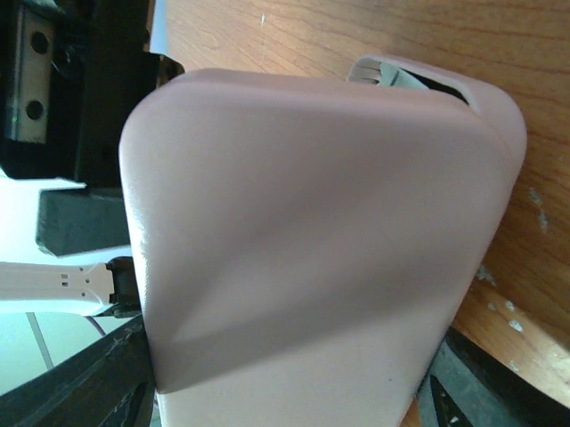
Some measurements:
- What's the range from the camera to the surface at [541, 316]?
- 9.0 centimeters.
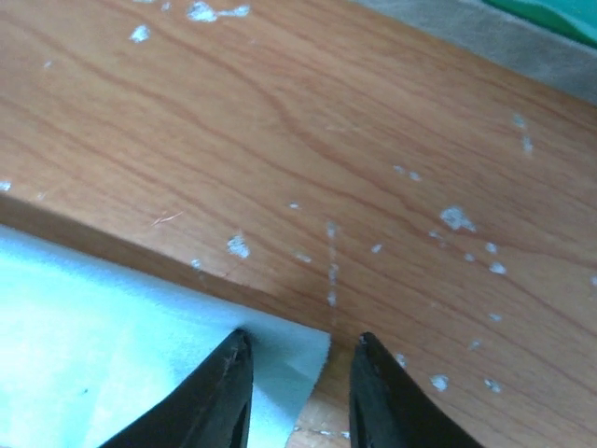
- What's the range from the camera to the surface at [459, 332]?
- 9.5 centimeters.
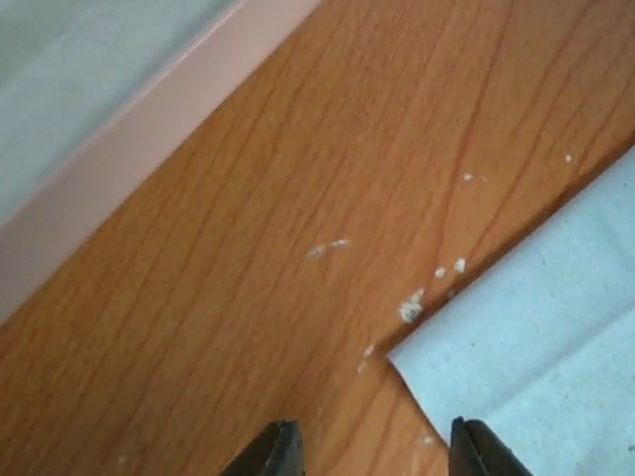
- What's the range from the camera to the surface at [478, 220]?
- 14.7 centimeters.
